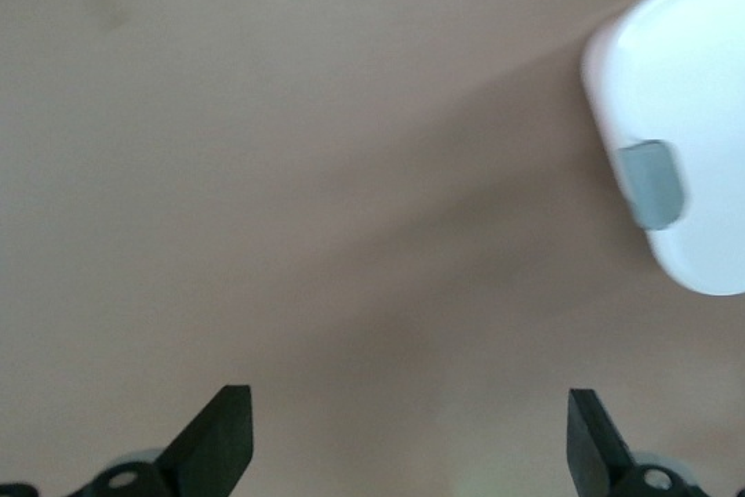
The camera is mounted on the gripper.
**Question:** Report the horizontal and vertical correction that brings the gripper in line with the lid.
**Answer:** 20.4 cm right / 11.9 cm up

**Question:** Teleop check — nudging the hand 30 cm forward, would it still be short of the lid?
**Answer:** No

